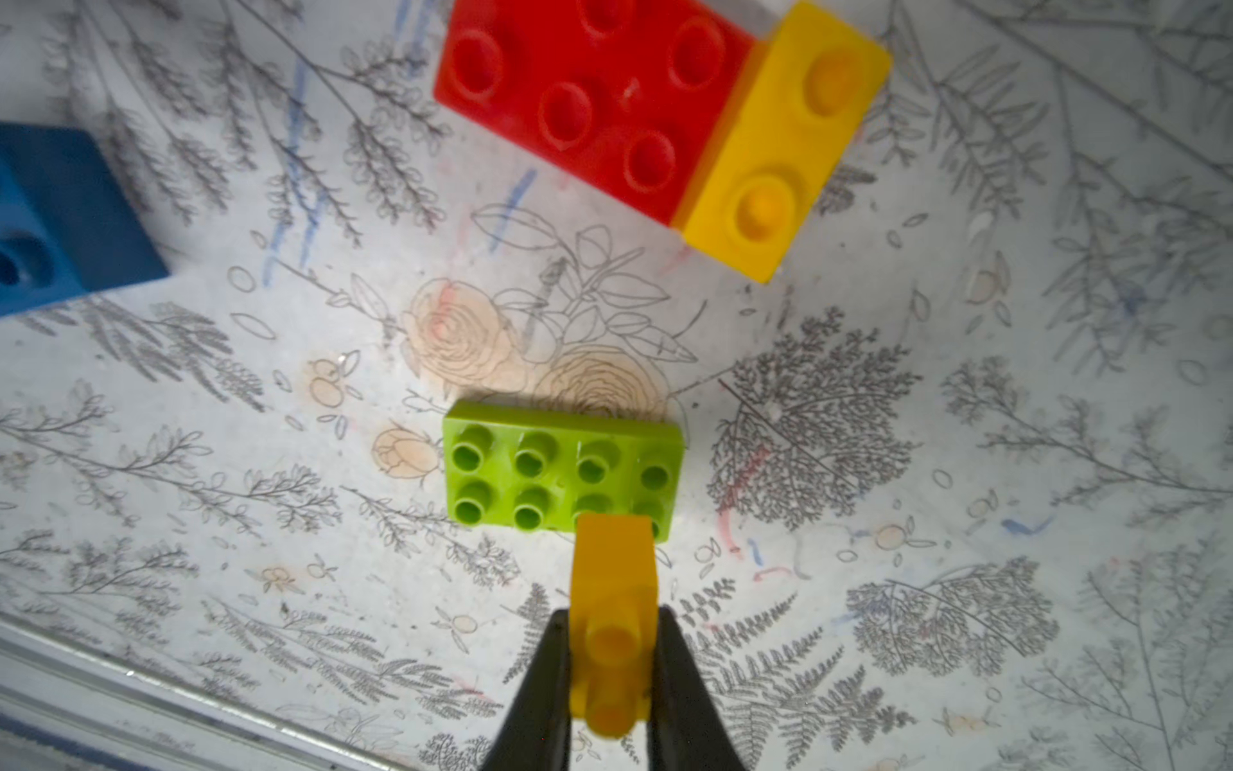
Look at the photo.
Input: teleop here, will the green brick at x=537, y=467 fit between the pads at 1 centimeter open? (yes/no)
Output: No.
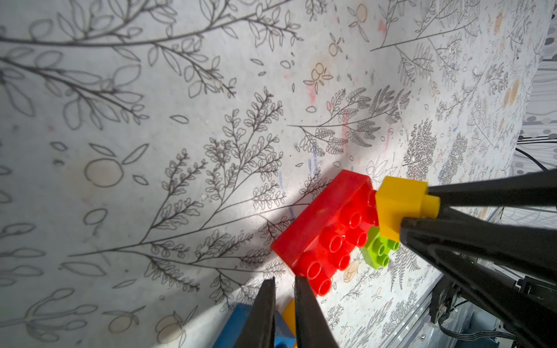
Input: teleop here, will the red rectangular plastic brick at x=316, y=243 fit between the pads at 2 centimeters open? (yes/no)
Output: No.
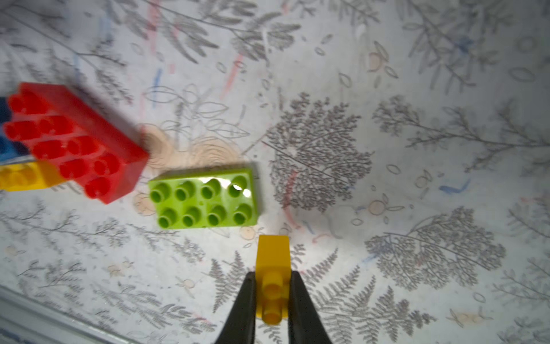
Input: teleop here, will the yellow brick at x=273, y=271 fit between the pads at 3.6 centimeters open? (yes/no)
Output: Yes.
